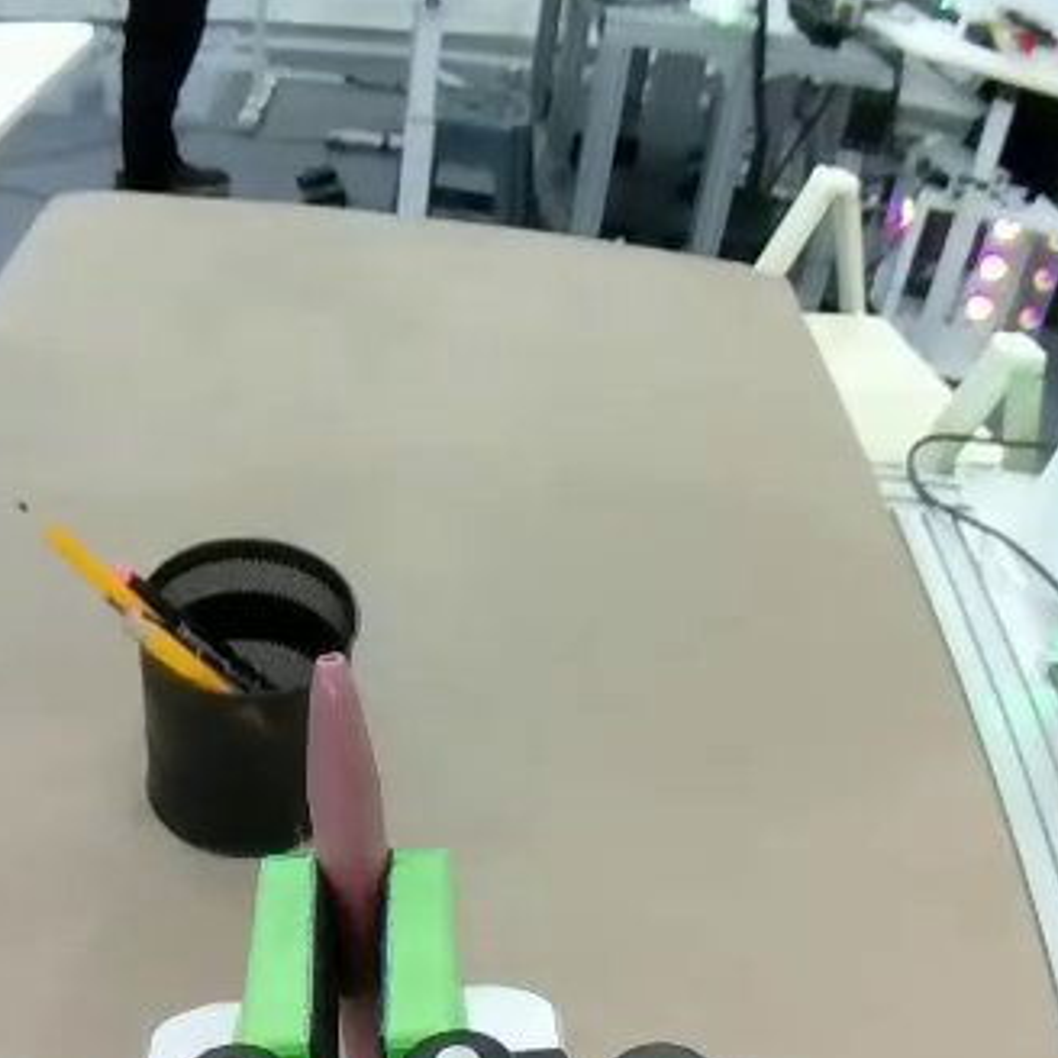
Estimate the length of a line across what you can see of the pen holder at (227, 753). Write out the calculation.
Actual span ≈ 12.4 cm
Opposite edges: (233, 852), (258, 540)
Apparent span = √((258 - 233)² + (852 - 540)²) = 313 px
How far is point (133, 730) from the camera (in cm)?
50.6
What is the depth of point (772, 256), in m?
1.26
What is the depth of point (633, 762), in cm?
51.5
